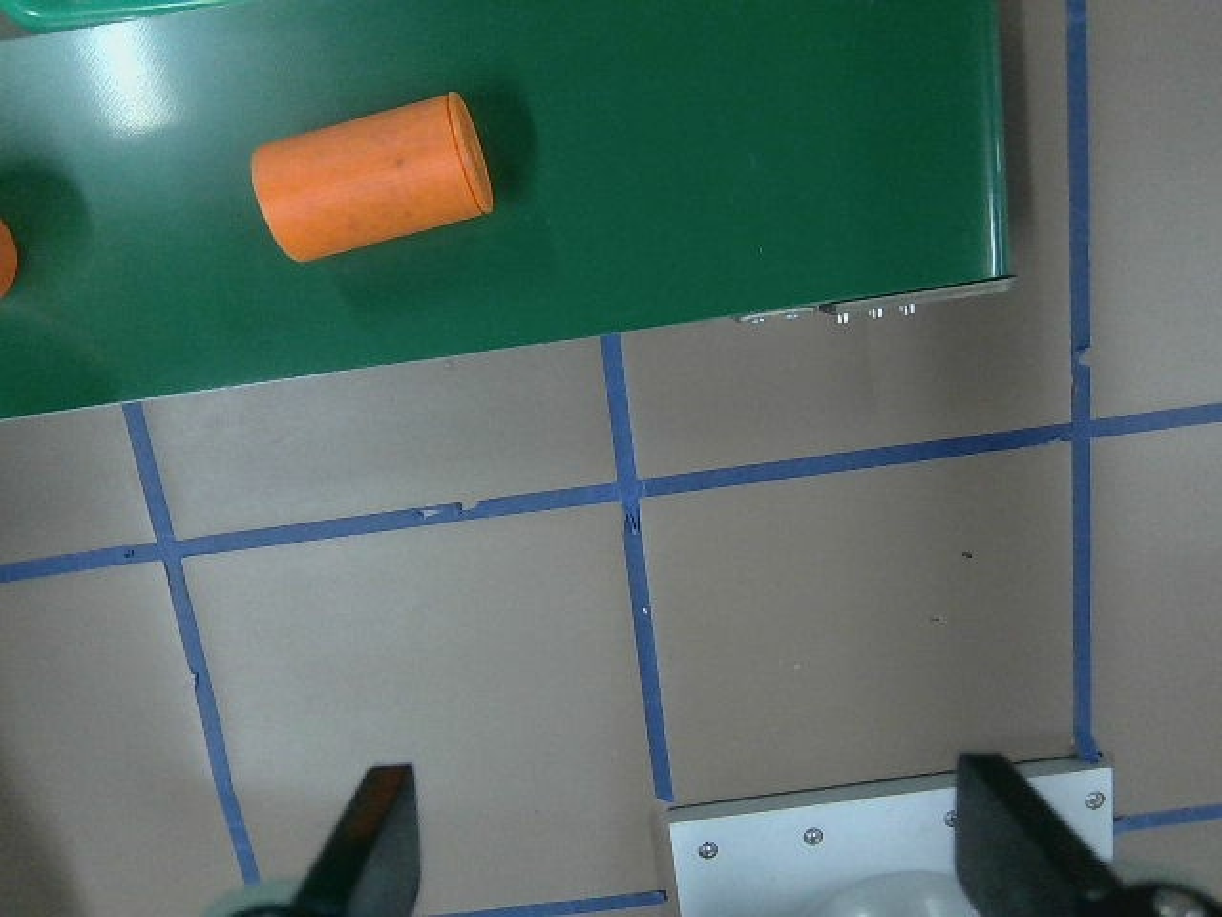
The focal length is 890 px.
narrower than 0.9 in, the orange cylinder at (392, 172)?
no
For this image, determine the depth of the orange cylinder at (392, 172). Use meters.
0.336 m or so.
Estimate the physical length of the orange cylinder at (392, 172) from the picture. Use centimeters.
It's 8.7 cm long.
